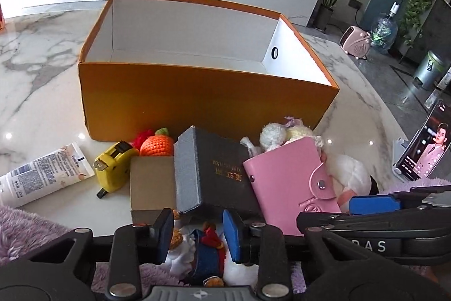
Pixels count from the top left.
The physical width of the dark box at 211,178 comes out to 6.6 centimeters.
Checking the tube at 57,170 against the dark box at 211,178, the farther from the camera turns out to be the tube.
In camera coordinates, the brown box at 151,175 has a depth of 24.2 centimeters.
